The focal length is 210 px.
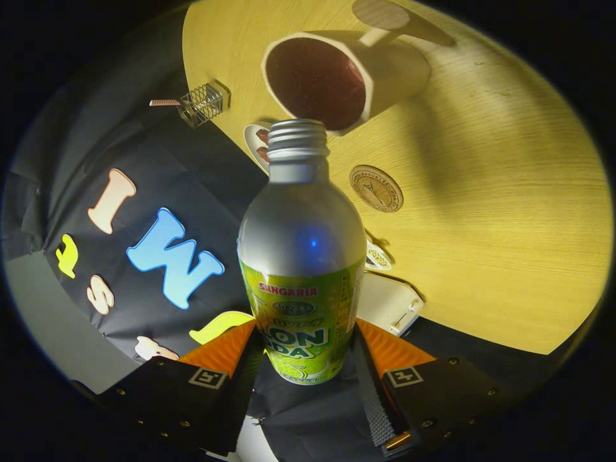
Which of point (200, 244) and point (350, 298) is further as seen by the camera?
point (200, 244)

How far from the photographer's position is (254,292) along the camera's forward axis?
0.09 metres

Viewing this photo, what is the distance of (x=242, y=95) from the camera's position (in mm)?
330

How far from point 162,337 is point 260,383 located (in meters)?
0.51

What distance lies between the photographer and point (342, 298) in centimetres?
9.2

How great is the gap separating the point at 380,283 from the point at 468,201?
37.2 cm

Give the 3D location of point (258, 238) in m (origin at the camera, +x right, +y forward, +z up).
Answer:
(-0.020, 0.084, -0.003)

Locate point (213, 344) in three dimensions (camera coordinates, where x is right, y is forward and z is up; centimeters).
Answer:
(-5.5, 9.5, -7.4)

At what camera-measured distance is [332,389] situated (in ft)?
2.52

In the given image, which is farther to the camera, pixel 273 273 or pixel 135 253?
pixel 135 253

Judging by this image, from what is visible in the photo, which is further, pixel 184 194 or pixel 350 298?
pixel 184 194

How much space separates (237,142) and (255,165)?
0.531 ft

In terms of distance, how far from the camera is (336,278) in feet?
0.28

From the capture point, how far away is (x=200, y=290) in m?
0.68

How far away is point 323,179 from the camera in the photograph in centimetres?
9.3

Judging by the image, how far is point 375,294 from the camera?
1.615 ft

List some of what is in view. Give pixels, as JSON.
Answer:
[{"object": "cup", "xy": [333, 80]}]

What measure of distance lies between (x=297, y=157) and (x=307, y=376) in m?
0.16
